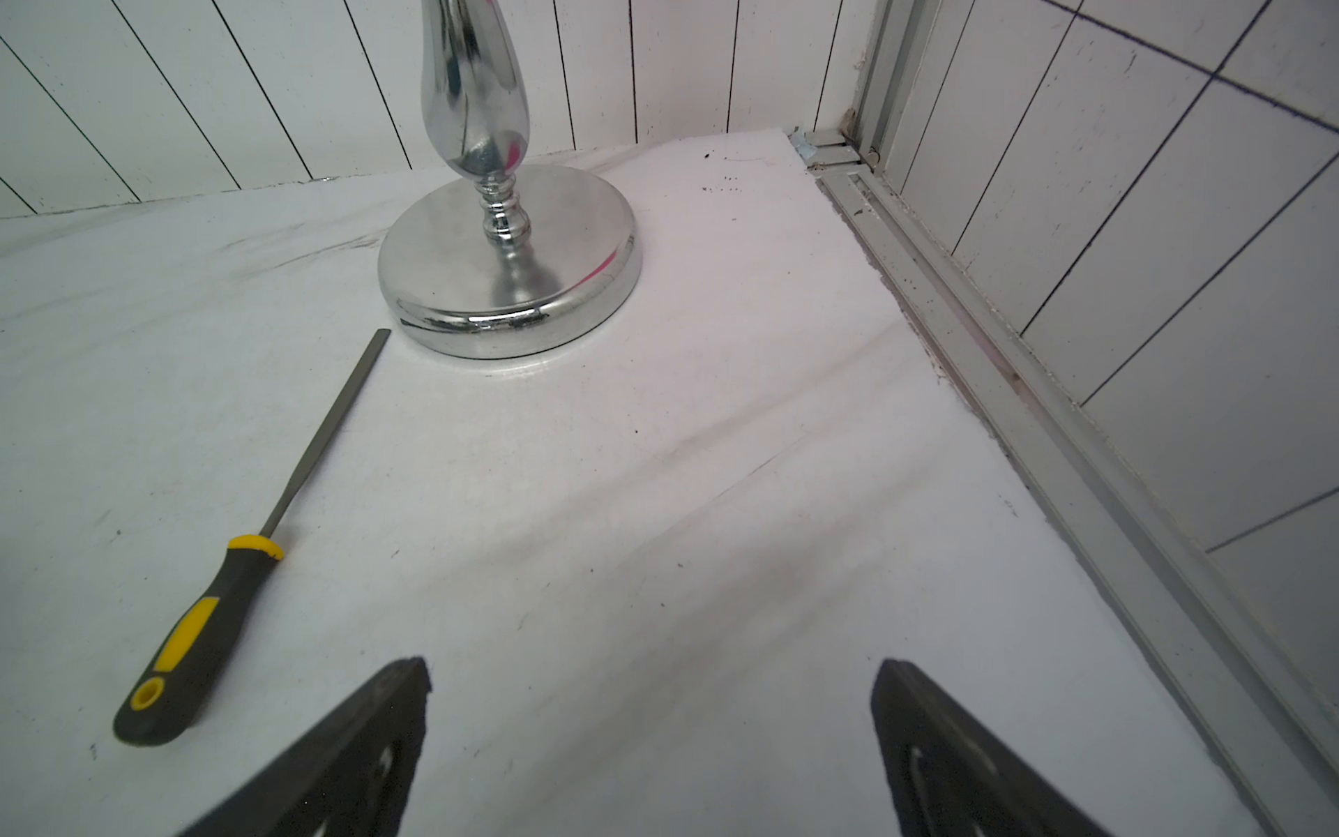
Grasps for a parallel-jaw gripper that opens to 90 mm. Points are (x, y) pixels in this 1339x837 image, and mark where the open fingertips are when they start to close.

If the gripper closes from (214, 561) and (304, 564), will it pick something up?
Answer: Yes

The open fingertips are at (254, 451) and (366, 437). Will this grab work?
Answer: No

